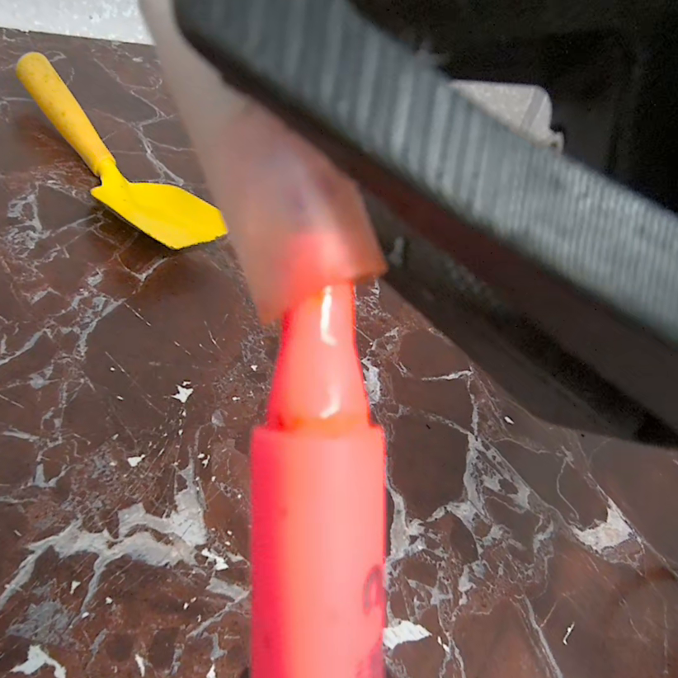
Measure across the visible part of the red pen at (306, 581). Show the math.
Real size ~ 1.4 cm
Edges: (253, 581), (384, 581)
Size in the image = 384 - 253 = 131 px
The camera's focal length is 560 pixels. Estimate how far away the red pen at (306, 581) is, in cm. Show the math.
Distance from the camera = focal length * real size / size in the image = 560 * 1.4 / 131 = 6.0 cm
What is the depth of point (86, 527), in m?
0.229
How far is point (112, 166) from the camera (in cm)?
39.1
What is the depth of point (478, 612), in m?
0.283
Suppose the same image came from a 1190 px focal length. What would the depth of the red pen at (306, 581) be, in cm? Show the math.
Distance from the camera = focal length * real size / size in the image = 1190 * 1.4 / 131 = 12.7 cm
